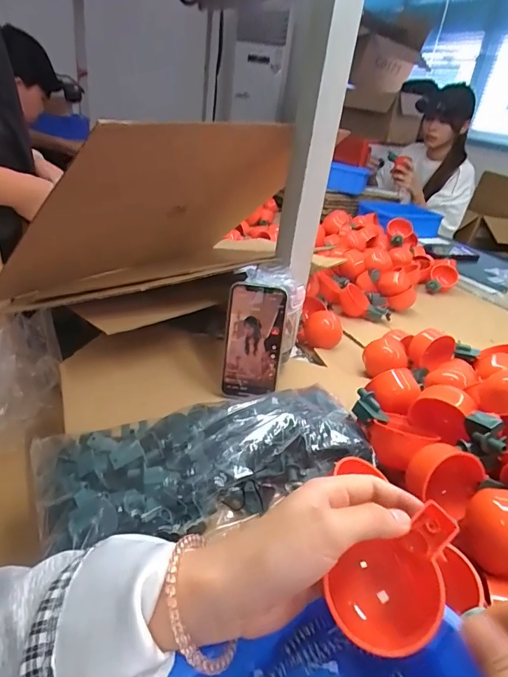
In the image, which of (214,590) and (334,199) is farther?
(334,199)

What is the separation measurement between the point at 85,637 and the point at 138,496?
0.145 metres

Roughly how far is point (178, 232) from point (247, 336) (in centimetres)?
27.9

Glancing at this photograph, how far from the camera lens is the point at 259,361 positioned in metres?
0.536

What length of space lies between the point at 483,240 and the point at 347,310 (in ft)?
6.701

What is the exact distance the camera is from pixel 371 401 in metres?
0.456

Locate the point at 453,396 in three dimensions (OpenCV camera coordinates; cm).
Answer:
(20.0, 5.9, 42.4)

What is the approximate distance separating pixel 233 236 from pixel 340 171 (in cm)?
63.6

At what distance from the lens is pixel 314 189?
558 millimetres

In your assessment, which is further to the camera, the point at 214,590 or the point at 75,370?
the point at 75,370

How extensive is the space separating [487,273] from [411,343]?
2.373ft

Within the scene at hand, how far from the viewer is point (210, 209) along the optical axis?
2.201ft

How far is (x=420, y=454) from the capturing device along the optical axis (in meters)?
0.369

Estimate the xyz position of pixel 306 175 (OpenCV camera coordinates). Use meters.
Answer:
(0.068, -0.209, 0.543)

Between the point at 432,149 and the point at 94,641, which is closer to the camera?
the point at 94,641

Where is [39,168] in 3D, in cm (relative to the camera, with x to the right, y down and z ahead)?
(-42.5, -33.6, 83.7)

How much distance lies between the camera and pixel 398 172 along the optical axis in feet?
5.474

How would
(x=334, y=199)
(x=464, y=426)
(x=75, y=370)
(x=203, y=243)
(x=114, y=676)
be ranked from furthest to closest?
(x=334, y=199), (x=203, y=243), (x=75, y=370), (x=464, y=426), (x=114, y=676)

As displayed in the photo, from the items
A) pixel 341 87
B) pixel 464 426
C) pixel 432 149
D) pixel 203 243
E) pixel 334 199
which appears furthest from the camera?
pixel 432 149

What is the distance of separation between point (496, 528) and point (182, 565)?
241mm

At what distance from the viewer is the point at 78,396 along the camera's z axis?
23.32 inches

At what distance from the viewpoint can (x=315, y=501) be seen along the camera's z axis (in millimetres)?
239

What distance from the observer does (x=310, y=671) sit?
28.9 cm
